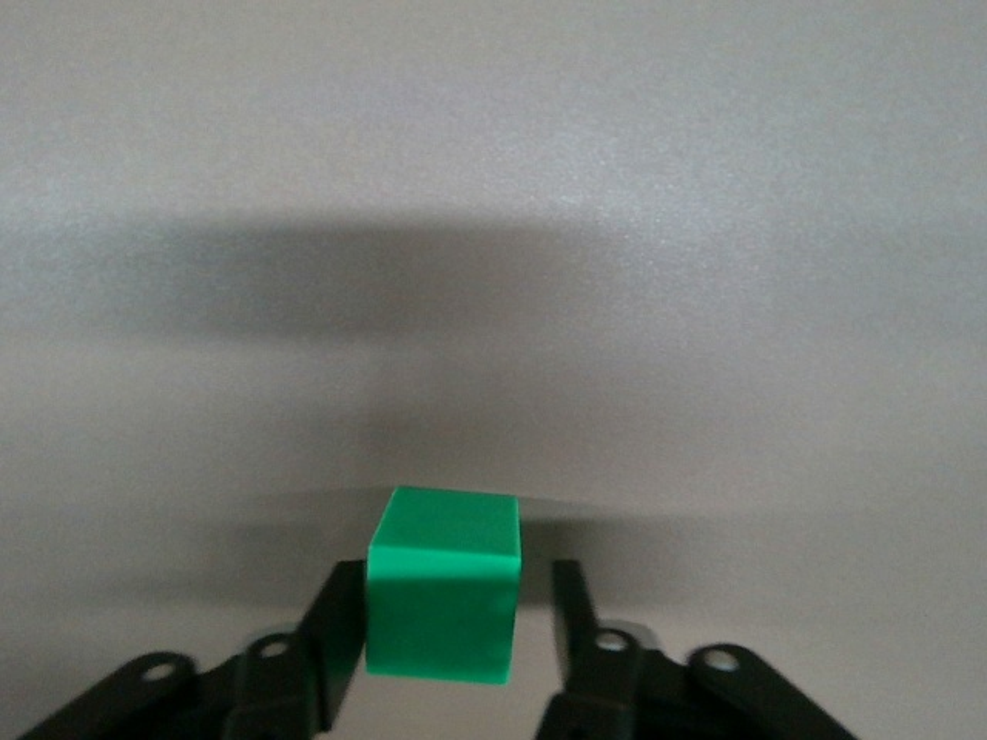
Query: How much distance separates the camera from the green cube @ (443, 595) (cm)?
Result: Depth: 13.5 cm.
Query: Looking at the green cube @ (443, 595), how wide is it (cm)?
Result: Somewhere near 3.5 cm.
